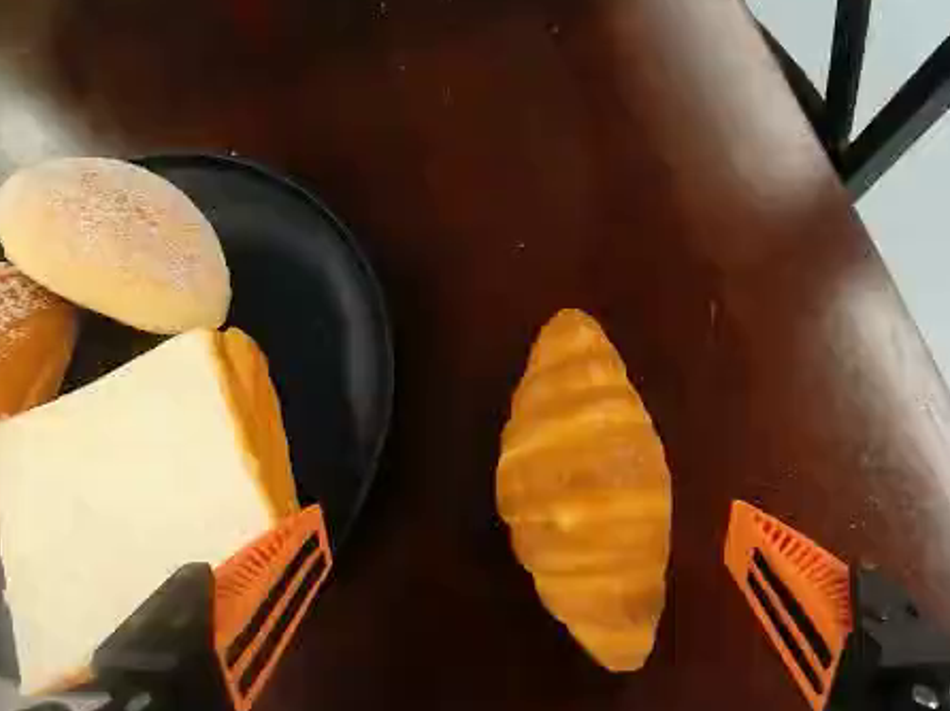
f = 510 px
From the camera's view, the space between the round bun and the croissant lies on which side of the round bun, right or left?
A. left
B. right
B.
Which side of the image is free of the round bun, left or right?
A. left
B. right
B.
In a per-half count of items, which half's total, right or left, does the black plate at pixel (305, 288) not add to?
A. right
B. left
A.
